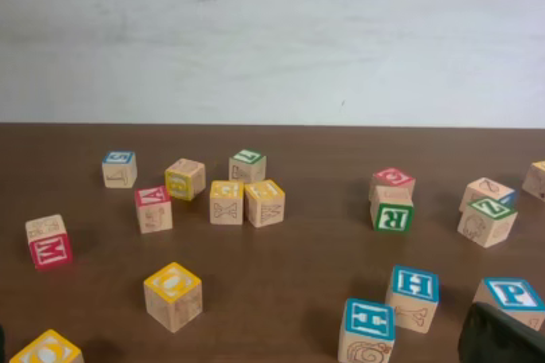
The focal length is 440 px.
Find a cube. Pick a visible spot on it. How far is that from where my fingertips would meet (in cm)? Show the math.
Where the fingertips would meet: pixel (213, 338), depth ≈ 9.5 cm
Cube: pixel (366, 342), depth ≈ 26.8 cm
Forward = object depth - fingertip depth = 26.8 - 9.5 = 17.3 cm
Right of the fingertips ≈ 9.2 cm
Down from the fingertips ≈ 6.4 cm
Straight-line distance = sqrt(forward^2 + right^2 + down^2) = sqrt(17.3^2 + 9.2^2 + 6.4^2) = 20.6 cm
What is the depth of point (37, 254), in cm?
35.7
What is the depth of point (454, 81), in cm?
57.8
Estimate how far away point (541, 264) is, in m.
0.364
